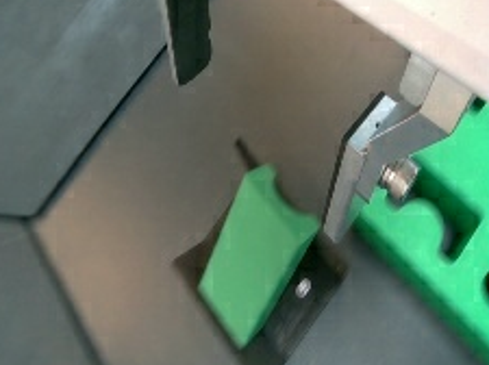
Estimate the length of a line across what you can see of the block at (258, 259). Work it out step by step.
Real size ≈ 6.3 cm
Edge pixels: (219, 237), (289, 277)
Size in the image = sqrt((289 - 219)^2 + (277 - 237)^2) = 81 px
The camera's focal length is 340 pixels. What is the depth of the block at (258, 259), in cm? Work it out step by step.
Depth = focal length * real size / size in the image = 340 * 6.3 / 81 = 26.4 cm
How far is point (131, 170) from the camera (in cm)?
39.2
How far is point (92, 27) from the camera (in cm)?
38.0
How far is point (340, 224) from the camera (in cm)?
13.3
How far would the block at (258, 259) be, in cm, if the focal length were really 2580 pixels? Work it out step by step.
Depth = focal length * real size / size in the image = 2580 * 6.3 / 81 = 200.7 cm
